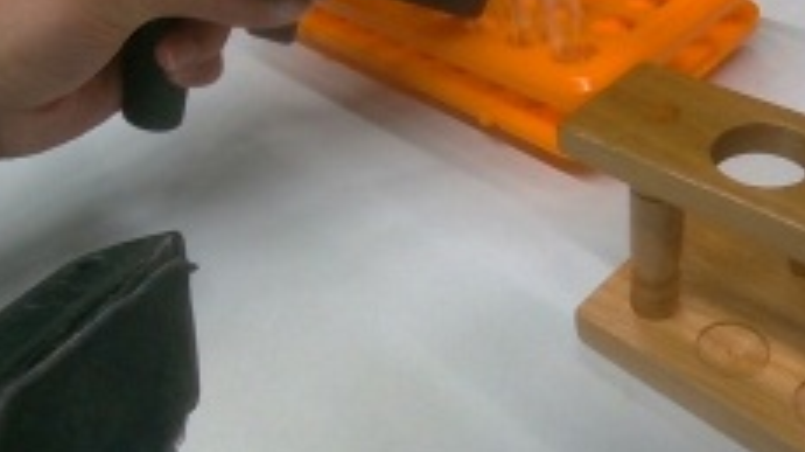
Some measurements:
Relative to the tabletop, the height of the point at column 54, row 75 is 8.5 centimeters.
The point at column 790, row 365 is 1.5 centimeters above the tabletop.
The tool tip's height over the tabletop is 11.4 centimeters.
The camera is 19.5 centimeters above the tabletop.
